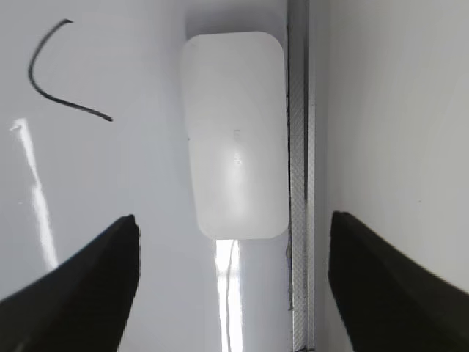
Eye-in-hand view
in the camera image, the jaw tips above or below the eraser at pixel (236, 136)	below
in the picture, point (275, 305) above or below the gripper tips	below
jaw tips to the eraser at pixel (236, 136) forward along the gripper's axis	11.3 cm
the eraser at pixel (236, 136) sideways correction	0.4 cm right
